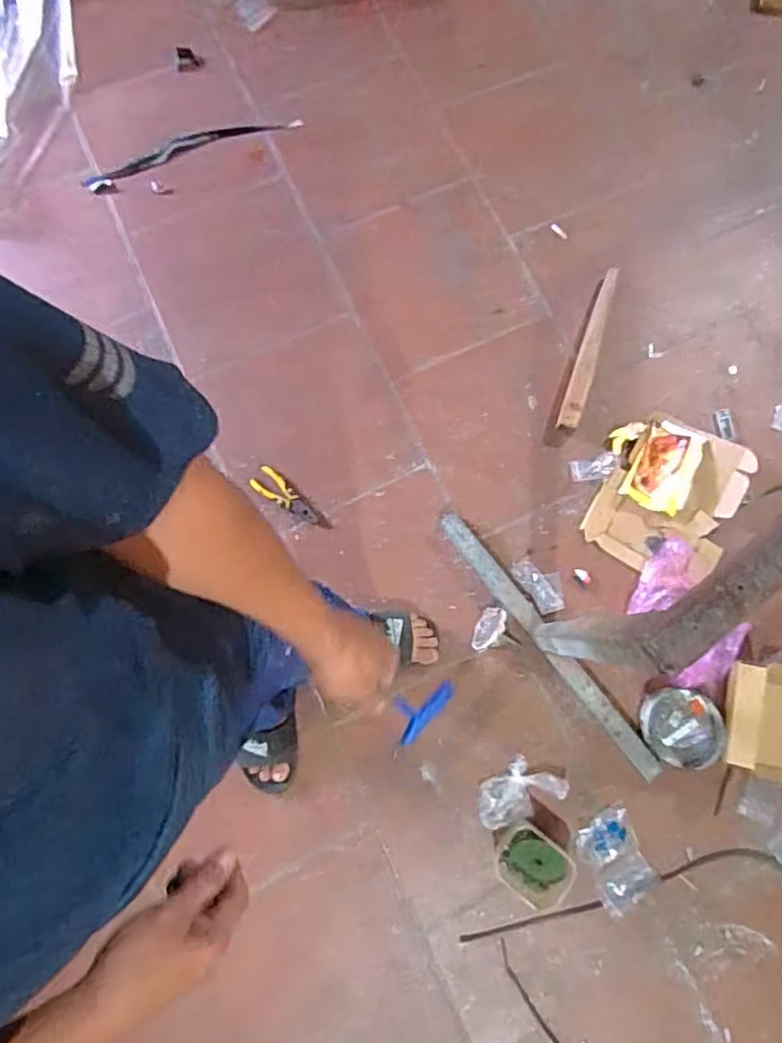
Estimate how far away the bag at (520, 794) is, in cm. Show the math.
Opposite edges: (481, 825), (565, 777)
True size ≈ 18.4 cm
Apparent size = √((565 - 481)² + (825 - 777)²) = 97 px
Focal length ≈ 650 px
Distance from the camera = focal length · true size / apparent size = 650 · 18.4 / 97 = 123.3 cm
